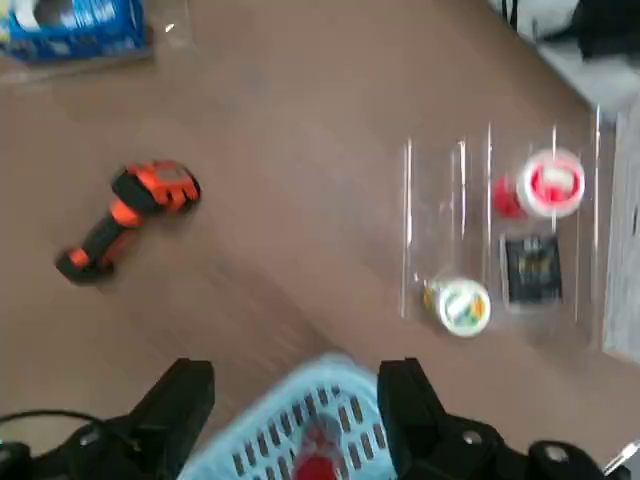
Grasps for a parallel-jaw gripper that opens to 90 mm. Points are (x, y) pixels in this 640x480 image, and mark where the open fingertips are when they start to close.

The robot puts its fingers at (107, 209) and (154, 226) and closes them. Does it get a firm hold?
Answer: Yes

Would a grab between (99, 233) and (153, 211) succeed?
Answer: No

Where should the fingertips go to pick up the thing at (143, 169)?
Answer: [[106, 200], [145, 244]]

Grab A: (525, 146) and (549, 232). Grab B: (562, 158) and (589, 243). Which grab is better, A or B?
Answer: A

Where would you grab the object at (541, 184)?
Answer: [[525, 150], [549, 227]]

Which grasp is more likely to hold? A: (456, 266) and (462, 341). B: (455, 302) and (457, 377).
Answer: A

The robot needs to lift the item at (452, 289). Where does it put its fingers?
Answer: [[439, 333], [471, 273]]

